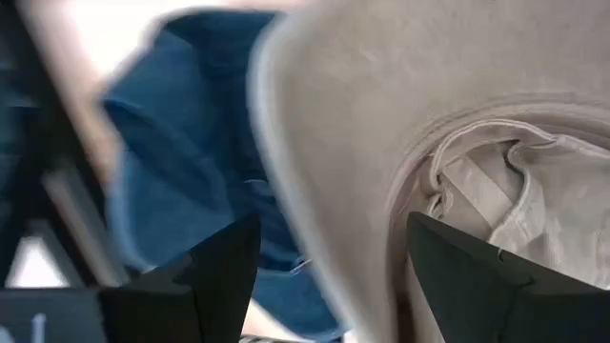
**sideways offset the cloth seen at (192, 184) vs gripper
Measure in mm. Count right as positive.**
-69

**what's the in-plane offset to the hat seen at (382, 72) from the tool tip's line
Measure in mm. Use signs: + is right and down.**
(+22, -51)

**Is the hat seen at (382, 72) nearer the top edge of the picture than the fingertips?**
yes

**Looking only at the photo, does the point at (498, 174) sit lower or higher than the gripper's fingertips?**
higher

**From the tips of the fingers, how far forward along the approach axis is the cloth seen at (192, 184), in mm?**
48

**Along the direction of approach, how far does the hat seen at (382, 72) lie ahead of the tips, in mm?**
43

